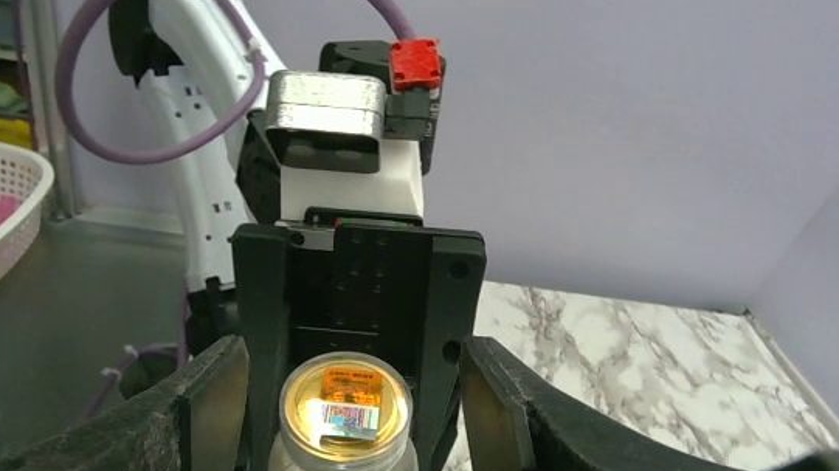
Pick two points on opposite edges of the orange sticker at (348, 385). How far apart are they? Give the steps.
Actual span ≈ 1.8 cm
Edge pixels: (323, 382), (382, 389)
Span in the image = sqrt((382 - 323)^2 + (389 - 382)^2) = 59 px
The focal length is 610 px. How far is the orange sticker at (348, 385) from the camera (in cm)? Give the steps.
Depth = focal length * actual span / span in the image = 610 * 1.8 / 59 = 18.6 cm
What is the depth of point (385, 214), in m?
0.26
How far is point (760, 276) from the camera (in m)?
0.95
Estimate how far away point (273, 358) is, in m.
0.24
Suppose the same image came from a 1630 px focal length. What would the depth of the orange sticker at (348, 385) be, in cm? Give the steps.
Depth = focal length * actual span / span in the image = 1630 * 1.8 / 59 = 49.7 cm
